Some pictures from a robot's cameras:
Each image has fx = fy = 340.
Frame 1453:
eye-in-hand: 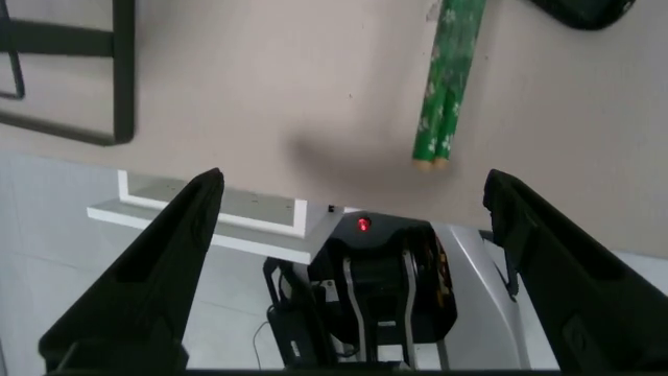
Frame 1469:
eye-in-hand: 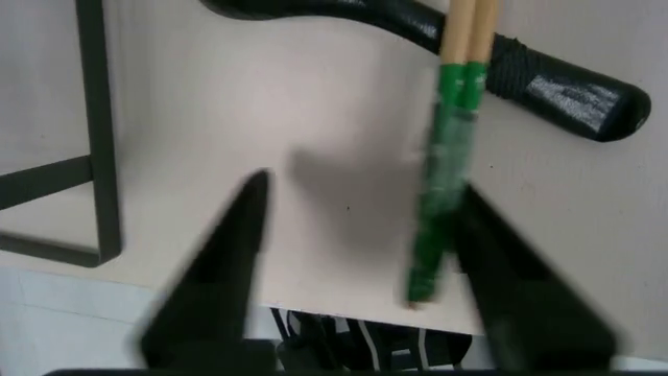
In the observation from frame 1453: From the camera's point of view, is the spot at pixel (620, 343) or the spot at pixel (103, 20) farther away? the spot at pixel (103, 20)
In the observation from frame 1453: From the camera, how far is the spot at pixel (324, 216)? 23.1 in
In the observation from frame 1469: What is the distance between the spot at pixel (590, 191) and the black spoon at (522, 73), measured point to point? 2.2 in
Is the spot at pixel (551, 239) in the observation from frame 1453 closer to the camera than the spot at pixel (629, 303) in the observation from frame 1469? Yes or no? yes
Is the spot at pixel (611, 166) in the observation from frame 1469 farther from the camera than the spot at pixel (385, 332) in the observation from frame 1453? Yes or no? no
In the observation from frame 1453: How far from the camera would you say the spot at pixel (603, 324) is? 2.7 in
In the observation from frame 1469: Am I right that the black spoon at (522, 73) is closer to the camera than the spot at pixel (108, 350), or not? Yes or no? yes
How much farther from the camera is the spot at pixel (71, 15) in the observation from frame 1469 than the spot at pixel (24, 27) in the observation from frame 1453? 0.9 in
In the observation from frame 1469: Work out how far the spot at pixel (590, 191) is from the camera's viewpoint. 5.0 in
